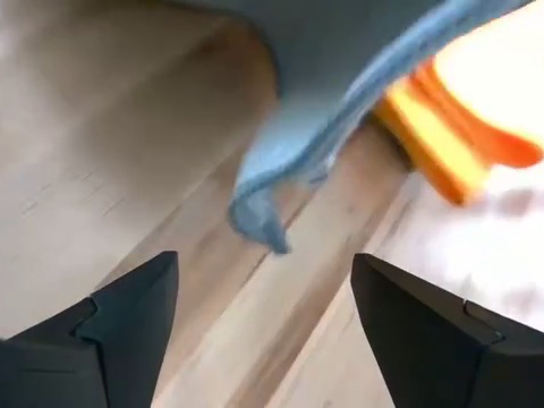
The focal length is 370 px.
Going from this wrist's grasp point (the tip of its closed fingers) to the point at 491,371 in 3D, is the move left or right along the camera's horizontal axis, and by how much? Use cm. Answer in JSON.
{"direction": "right", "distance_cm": 3.4}

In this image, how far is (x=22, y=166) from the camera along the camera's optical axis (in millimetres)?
108

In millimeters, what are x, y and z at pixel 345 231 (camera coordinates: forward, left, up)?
(196, -38, -15)

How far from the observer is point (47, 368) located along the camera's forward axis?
4.1 cm

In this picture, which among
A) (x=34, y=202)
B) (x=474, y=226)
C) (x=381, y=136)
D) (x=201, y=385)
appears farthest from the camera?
(x=474, y=226)

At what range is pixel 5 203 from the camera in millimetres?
104

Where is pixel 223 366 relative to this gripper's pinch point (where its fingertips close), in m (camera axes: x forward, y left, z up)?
(0.034, 0.020, -0.045)

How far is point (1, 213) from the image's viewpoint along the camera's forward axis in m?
0.10

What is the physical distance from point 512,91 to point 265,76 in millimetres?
140

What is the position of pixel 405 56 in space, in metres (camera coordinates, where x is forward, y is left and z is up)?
(0.094, -0.033, 0.037)

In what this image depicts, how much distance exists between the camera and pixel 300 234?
0.18m

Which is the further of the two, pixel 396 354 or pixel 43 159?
pixel 43 159

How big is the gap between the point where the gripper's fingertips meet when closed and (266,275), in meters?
0.05

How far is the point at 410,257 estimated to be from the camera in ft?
0.76

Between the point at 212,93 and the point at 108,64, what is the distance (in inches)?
1.69

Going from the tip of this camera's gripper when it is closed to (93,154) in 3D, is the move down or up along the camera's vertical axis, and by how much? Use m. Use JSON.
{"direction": "up", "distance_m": 0.037}

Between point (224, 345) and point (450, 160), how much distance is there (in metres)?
0.14

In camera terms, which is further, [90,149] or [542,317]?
[542,317]

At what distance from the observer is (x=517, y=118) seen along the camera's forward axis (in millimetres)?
202

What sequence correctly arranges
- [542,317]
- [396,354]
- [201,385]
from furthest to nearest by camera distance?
[542,317] > [201,385] > [396,354]

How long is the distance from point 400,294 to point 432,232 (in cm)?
18.2

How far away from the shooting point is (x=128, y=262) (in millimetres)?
125

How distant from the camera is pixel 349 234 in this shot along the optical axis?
198 millimetres

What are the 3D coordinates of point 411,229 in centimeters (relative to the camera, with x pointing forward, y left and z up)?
(23.4, -8.6, -1.6)

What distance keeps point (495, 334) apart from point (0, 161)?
5.16 inches

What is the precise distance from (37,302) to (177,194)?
5.9 cm

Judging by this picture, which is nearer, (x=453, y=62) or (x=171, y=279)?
(x=171, y=279)
